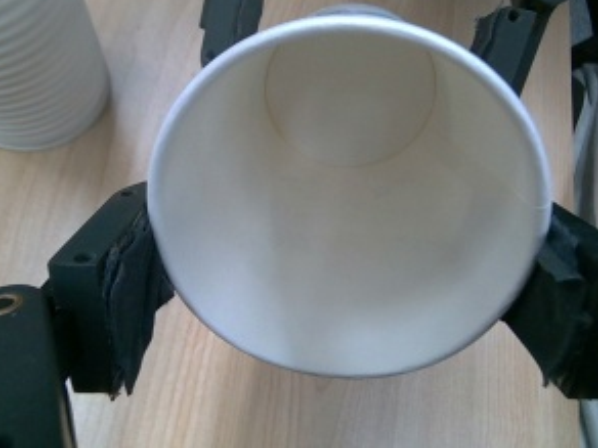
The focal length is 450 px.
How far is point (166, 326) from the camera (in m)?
0.196
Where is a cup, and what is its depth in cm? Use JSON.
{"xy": [349, 213], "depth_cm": 12.9}
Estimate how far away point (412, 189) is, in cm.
12.4
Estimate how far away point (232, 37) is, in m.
0.105
